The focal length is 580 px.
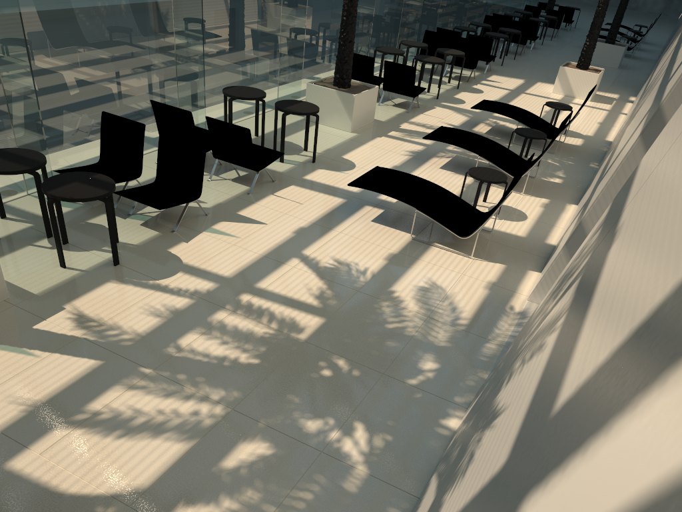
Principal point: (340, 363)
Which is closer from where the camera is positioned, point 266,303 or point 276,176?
point 266,303

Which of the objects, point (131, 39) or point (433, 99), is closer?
point (131, 39)

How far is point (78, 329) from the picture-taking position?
521 cm

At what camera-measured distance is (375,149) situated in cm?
1005

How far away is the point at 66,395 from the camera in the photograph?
179 inches

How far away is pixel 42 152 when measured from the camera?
6.65m

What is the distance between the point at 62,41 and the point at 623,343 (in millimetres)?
7719

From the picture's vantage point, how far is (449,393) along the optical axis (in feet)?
16.8

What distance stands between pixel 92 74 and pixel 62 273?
3126mm

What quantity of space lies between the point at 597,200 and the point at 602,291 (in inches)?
164

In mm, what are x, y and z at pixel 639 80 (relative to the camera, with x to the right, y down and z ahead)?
(9362, -8887, 18199)

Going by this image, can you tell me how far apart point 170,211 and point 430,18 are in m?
12.9

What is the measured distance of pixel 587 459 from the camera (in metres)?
1.08

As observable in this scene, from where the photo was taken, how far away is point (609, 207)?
147 inches

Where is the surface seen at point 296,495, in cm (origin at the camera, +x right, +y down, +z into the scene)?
(-31, 91, 404)

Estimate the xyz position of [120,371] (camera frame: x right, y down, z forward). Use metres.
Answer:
(-1.84, 0.06, 4.84)

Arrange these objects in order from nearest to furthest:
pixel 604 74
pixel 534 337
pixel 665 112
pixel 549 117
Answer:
pixel 534 337 < pixel 665 112 < pixel 549 117 < pixel 604 74

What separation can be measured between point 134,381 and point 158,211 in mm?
3271

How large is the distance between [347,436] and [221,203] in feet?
14.5

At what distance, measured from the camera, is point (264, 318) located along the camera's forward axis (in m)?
5.68

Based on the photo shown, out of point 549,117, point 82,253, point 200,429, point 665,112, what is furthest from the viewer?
point 549,117

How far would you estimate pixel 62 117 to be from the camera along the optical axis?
7213mm

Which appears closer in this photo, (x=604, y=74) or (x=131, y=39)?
(x=131, y=39)
